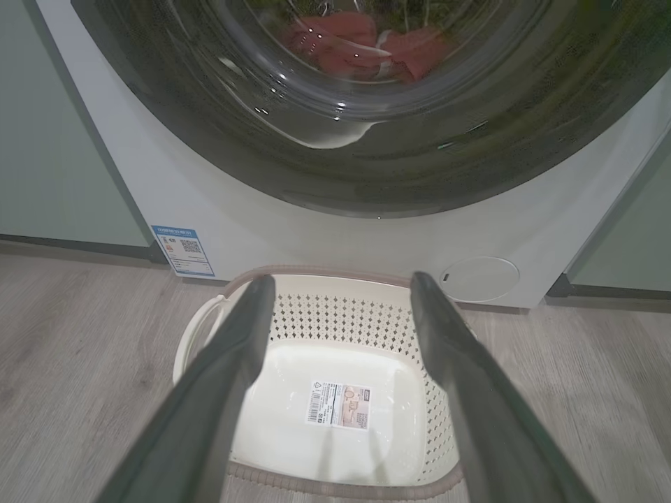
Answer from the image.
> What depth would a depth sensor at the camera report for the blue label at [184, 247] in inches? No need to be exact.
23 inches
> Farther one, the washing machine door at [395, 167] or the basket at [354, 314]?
the basket
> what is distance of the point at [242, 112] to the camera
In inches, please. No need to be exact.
14 inches
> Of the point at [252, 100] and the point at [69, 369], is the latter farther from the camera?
yes
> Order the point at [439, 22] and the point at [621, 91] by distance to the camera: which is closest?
the point at [621, 91]
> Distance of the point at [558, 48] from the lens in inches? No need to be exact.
11 inches
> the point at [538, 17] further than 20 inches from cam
no
